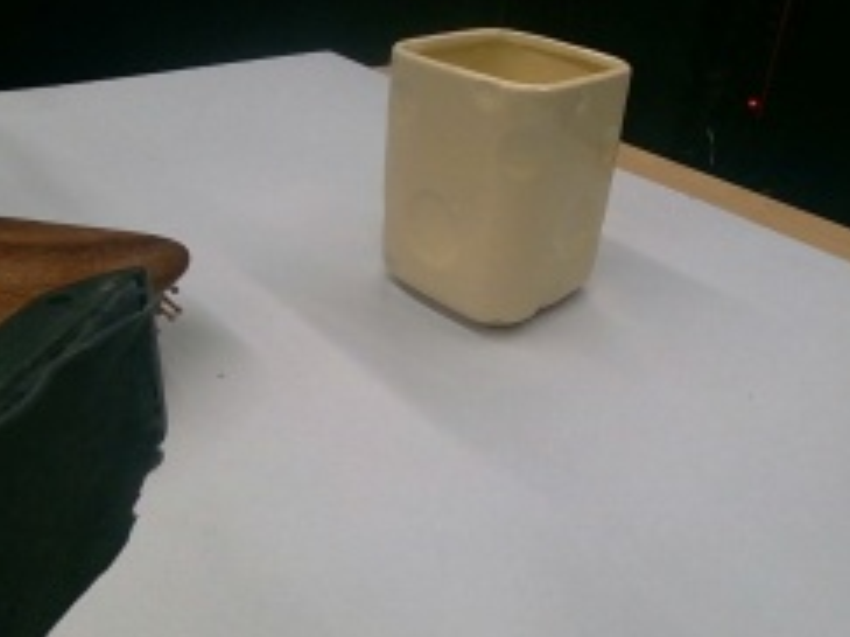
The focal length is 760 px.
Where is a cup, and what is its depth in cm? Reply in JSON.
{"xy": [501, 96], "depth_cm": 27.5}
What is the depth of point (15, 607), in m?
0.064
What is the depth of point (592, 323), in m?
0.339
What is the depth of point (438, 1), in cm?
143.5
